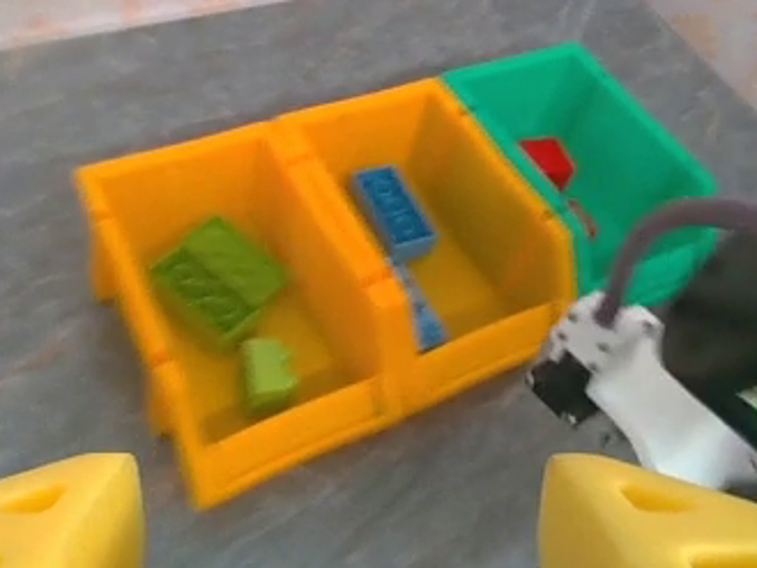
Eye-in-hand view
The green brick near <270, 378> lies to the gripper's left.
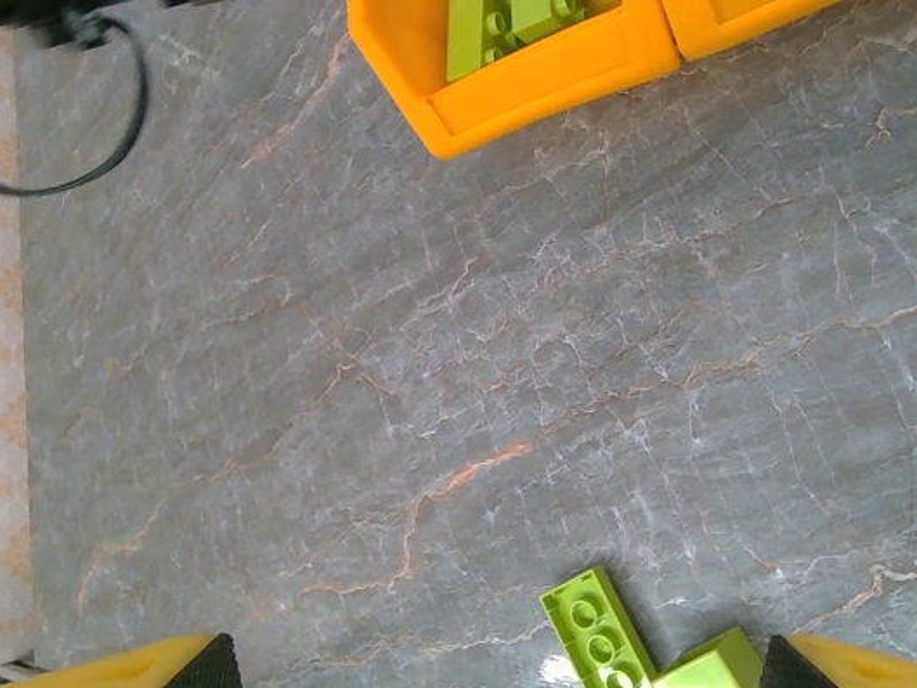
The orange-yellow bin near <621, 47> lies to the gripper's right.
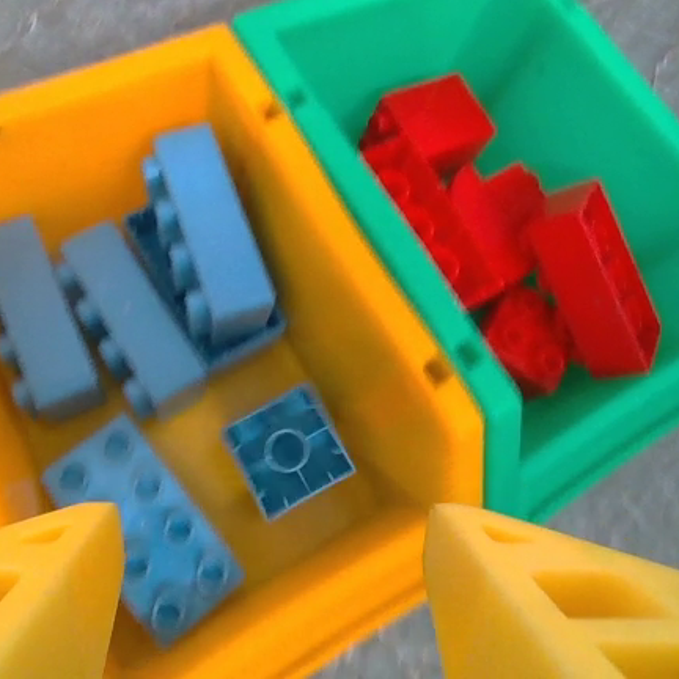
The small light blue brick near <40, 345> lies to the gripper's left.
